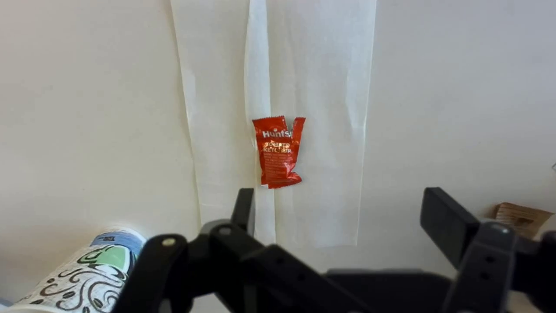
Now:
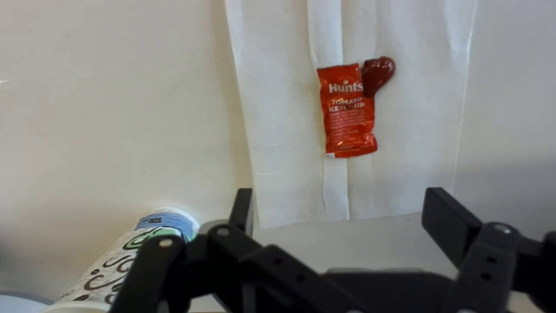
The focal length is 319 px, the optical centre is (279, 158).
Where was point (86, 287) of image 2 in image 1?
[41, 293]
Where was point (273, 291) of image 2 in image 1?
on the gripper
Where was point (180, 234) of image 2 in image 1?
[130, 251]
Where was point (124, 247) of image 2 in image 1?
[78, 260]
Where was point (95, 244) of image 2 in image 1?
[53, 256]
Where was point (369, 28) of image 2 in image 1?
[292, 94]
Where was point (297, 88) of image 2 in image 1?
[236, 135]
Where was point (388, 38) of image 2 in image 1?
[307, 103]
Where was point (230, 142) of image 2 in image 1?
[180, 174]
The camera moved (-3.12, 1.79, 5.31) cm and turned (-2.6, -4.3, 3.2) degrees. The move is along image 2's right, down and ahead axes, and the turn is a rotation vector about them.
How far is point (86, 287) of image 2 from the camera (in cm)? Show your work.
Match in image 1: (41, 293)
Lens distortion: small
Corrected for the turn = (41, 293) rotated by (2.6, 4.3, -3.2) degrees = (87, 282)
Disparity in y = 282 - 287 = -5 px, too small to triangulate
Estimated depth ≈ 18.9 cm
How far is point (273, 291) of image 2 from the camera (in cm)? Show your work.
Match in image 1: it moves with the camera, so can't triangulate
Estimated depth ≈ 8.4 cm
